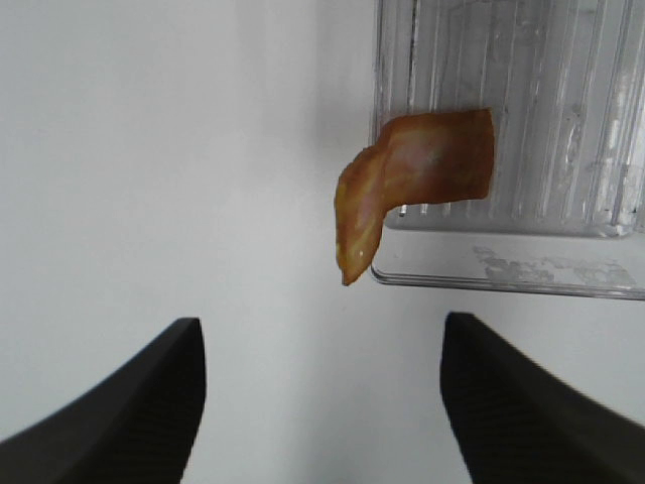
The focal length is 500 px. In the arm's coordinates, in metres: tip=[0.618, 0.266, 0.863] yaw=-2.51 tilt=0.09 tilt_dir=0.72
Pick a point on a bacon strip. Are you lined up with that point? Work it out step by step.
Bacon strip: at (428, 158)
Spot straight below the gripper: (331, 263)
Gap right in the image ≈ 0.040 m
Gap up in the image ≈ 0.016 m
Image right, in the arm's axes = (cos(yaw), sin(yaw)) = (cos(-2.51), sin(-2.51)) = (-0.807, -0.590)
Image up, in the arm's axes = (-sin(yaw), cos(yaw)) = (0.590, -0.807)
Move = gap right × image right + gap up × image up = 0.040 × (-0.807, -0.590) + 0.016 × (0.590, -0.807) = (-0.023, -0.037) m
Goal = tip + move = (0.618, 0.266) + (-0.023, -0.037) = (0.595, 0.229) m
Length of the move = √((-0.023)² + (-0.037)²) = 0.044 m
Lined up (within 0.02 m)? 0.044 ≥ 0.02, so no
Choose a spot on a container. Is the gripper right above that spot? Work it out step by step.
Container: at (556, 66)
Spot straight below the gripper: (331, 263)
Gap right in the image ≈ 0.091 m
Gap up in the image ≈ 0.058 m
Image right, in the arm's axes = (cos(yaw), sin(yaw)) = (cos(-2.51), sin(-2.51)) = (-0.807, -0.590)
Image up, in the arm's axes = (-sin(yaw), cos(yaw)) = (0.590, -0.807)
Move = gap right × image right + gap up × image up = 0.091 × (-0.807, -0.590) + 0.058 × (0.590, -0.807) = (-0.039, -0.100) m
Goal = tip + move = (0.618, 0.266) + (-0.039, -0.100) = (0.579, 0.166) m
Length of the move = √((-0.039)² + (-0.100)²) = 0.107 m
Lined up (within 0.02 m)? 0.107 ≥ 0.02, so no
